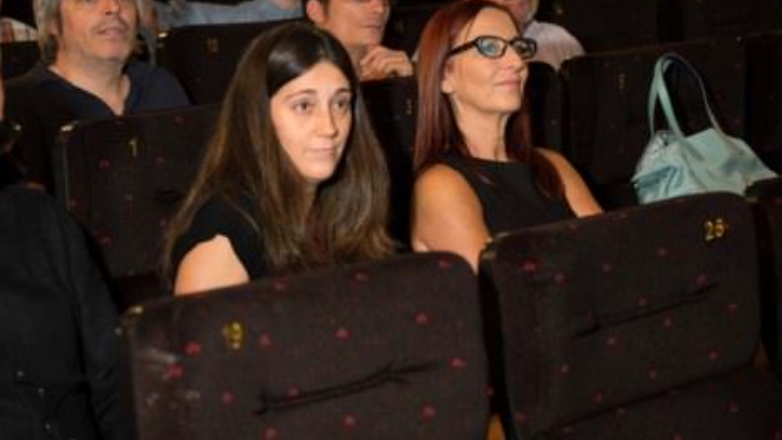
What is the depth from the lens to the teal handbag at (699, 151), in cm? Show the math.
Edges: (674, 53), (674, 198)
True span across the line of sight ~ 30.1 cm
Span in the image = 198 - 53 = 145 px
Focal length ~ 1690 px
Depth = focal length * true span / span in the image = 1690 * 30.1 / 145 = 350.8 cm
